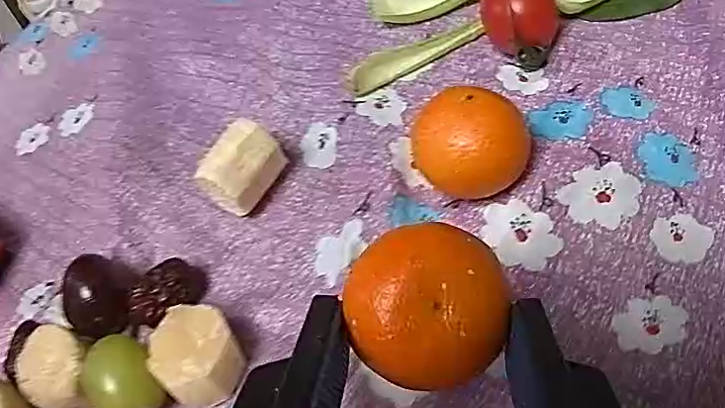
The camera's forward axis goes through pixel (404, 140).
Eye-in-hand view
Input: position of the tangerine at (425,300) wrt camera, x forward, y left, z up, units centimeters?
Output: (10.9, -0.1, -2.6)
